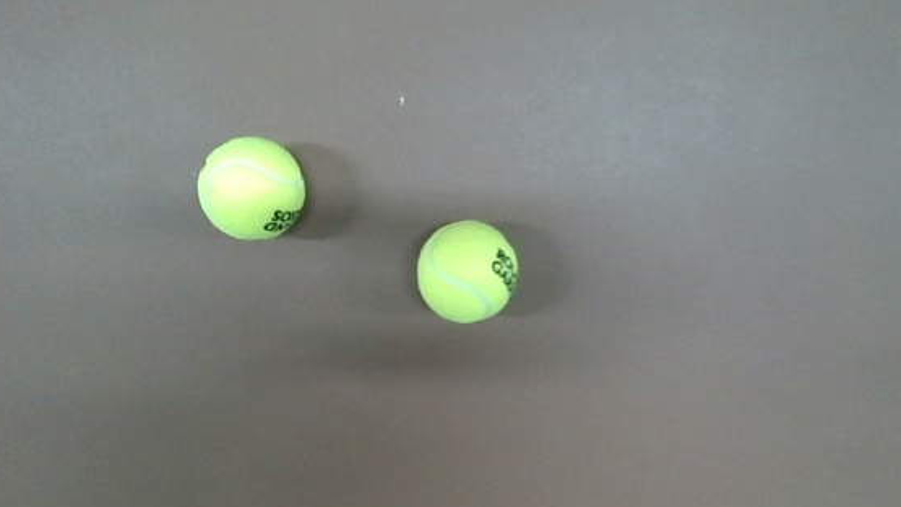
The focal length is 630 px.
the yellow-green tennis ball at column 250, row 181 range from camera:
39.4 cm
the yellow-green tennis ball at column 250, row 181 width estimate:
6.6 cm
